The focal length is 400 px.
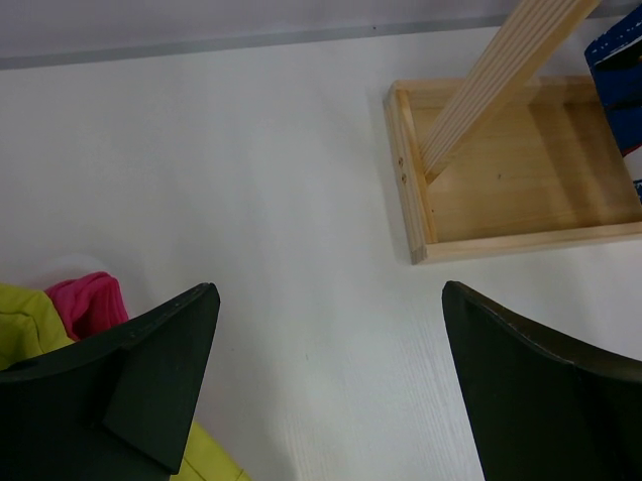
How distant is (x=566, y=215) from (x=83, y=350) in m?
0.605

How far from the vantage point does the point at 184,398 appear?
11.7 cm

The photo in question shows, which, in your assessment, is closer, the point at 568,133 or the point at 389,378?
the point at 389,378

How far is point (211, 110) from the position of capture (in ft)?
1.700

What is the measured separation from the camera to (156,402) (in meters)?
0.099

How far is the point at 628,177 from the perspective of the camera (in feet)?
1.871

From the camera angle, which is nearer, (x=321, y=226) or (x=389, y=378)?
(x=389, y=378)

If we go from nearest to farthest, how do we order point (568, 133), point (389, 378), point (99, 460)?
point (99, 460) < point (389, 378) < point (568, 133)

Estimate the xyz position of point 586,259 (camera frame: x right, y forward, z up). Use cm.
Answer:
(36.6, 53.3, -2.6)

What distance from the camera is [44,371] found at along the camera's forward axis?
6.8cm

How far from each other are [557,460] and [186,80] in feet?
1.854

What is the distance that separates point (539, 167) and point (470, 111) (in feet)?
0.844

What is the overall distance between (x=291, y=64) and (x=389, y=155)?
18.9 centimetres

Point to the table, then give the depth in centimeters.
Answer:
[251,150], 51.1 centimeters

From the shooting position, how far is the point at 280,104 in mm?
533

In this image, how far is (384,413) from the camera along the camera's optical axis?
449 millimetres

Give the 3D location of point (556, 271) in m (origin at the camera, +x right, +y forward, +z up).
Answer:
(0.317, 0.522, -0.042)

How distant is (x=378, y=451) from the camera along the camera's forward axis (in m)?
0.438

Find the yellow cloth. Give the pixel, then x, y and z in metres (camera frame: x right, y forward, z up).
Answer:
(18, 321), at (-0.222, 0.289, -0.059)
